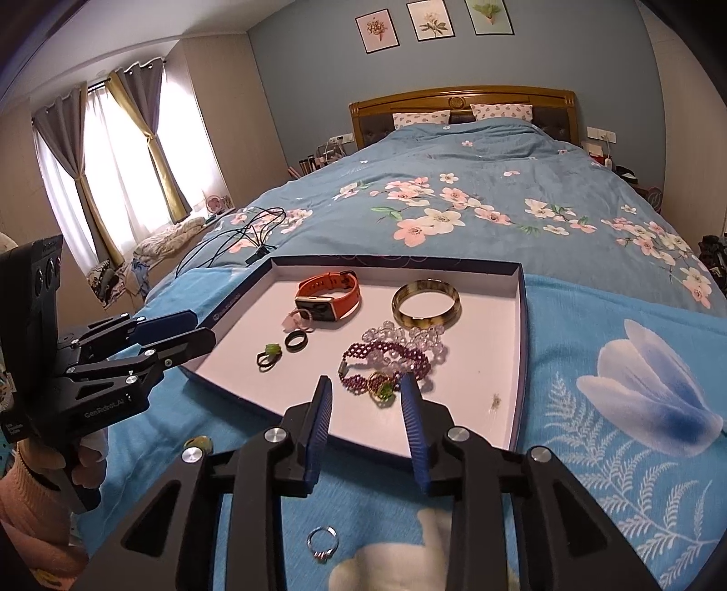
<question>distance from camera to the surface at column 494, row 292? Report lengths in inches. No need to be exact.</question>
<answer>Depth: 10 inches.</answer>
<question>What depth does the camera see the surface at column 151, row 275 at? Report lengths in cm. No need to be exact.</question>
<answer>Maybe 166 centimetres.</answer>
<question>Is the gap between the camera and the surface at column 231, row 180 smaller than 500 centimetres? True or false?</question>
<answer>True.</answer>
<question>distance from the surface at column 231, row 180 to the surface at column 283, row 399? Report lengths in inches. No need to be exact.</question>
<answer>~101 inches</answer>
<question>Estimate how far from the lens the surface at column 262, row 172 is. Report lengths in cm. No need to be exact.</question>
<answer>239 centimetres from the camera.</answer>
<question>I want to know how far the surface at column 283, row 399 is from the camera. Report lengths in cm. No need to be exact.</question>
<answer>I'd estimate 21 centimetres.</answer>
